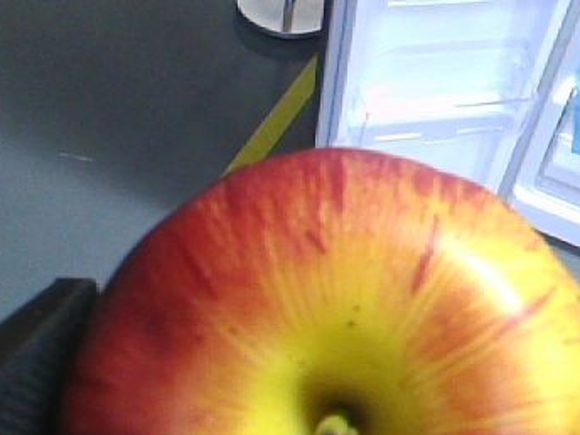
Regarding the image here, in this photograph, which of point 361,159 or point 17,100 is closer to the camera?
point 361,159

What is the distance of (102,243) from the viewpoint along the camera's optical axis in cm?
160.2

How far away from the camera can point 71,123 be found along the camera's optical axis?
1794 millimetres

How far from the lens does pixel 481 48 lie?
119.6 centimetres

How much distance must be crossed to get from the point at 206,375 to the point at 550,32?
117.7cm

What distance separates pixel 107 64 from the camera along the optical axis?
1910mm

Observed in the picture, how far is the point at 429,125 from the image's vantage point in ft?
4.180

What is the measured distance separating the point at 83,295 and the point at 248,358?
0.027 meters

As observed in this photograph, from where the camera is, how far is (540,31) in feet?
3.838

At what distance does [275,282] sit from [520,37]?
3.852 ft

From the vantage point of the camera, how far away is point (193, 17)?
2.031 m

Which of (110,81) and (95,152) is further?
(110,81)

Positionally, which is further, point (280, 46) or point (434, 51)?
point (280, 46)

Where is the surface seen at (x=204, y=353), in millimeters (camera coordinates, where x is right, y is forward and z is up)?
(-10, 98, -15)

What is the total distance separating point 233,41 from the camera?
78.07 inches

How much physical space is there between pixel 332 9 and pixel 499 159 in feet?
1.520

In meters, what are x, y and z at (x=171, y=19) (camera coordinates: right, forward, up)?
(-0.292, 2.024, 0.485)

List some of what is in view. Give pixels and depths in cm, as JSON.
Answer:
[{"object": "shiny red-yellow apple", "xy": [338, 348], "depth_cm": 9.9}]
